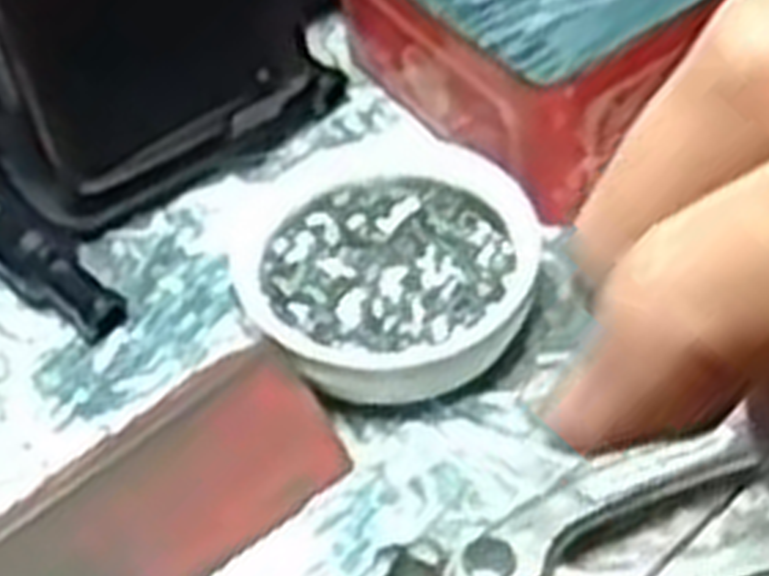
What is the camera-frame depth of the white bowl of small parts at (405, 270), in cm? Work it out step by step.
Edges: (230, 270), (541, 270)
Physical size across the view ≈ 7.6 cm
Size in pixels = 541 − 230 = 311 px
Focal length ≈ 2100 px
Distance = focal length × physical size ÷ size in pixels = 2100 × 7.6 ÷ 311 = 51.3 cm
